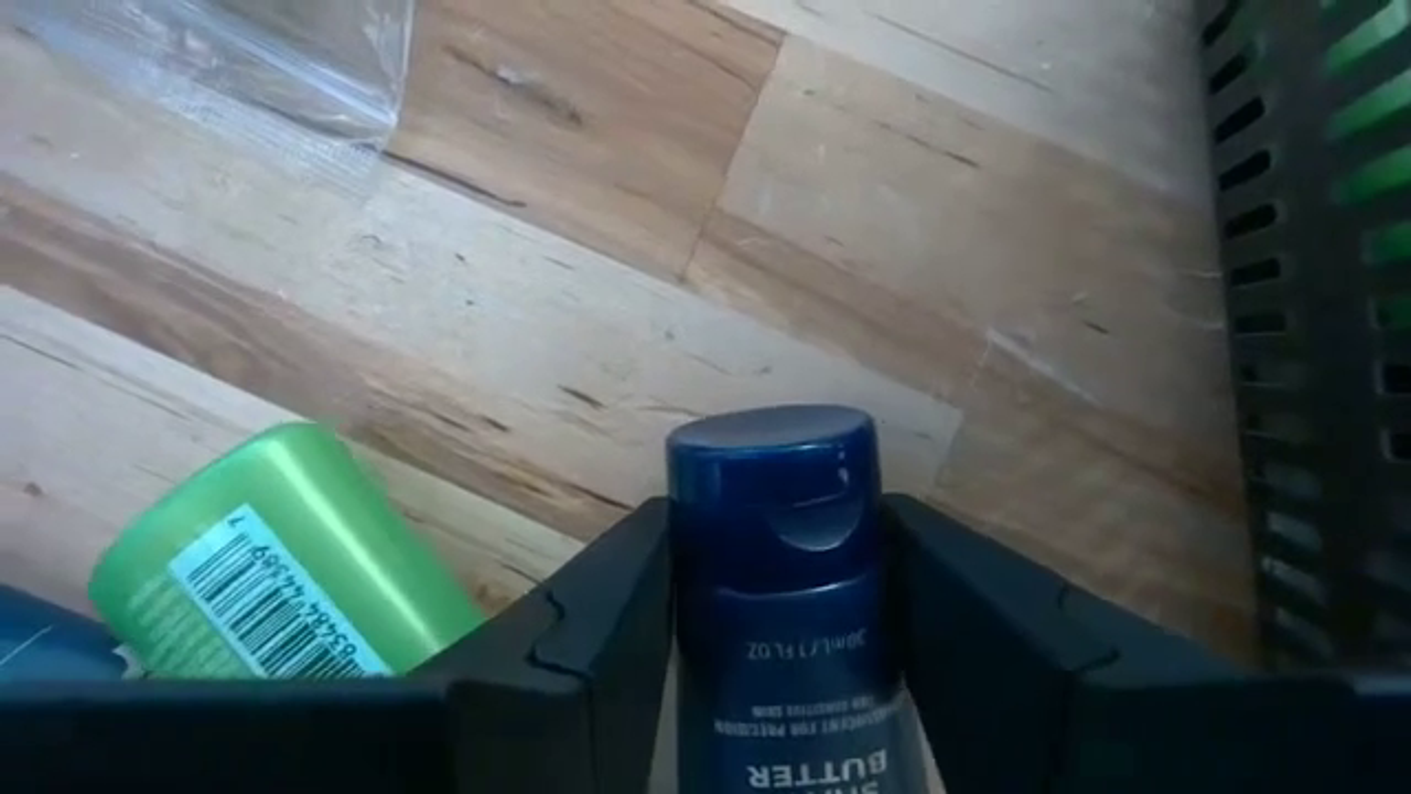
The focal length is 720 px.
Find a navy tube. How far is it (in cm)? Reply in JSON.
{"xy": [777, 578], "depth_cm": 8.7}
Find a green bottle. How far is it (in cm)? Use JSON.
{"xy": [278, 561], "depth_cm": 9.4}
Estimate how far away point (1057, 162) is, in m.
0.111
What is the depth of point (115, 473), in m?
0.119
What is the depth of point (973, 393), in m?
0.113
